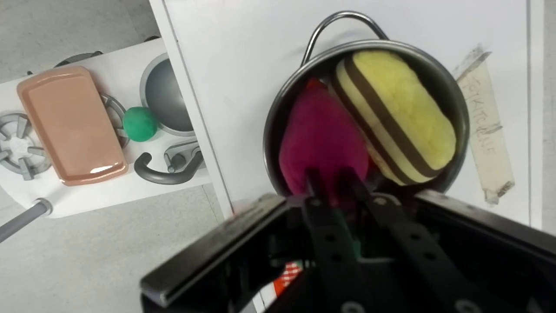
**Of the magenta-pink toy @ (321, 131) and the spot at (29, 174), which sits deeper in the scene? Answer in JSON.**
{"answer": "spot at (29, 174)"}

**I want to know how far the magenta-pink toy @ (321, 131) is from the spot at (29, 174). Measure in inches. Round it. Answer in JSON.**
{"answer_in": 29}

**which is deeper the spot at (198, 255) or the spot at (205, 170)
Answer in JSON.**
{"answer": "spot at (205, 170)"}

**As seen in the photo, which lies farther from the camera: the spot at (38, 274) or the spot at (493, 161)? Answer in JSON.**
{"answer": "spot at (38, 274)"}

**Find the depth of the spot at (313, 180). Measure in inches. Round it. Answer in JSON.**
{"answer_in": 6}

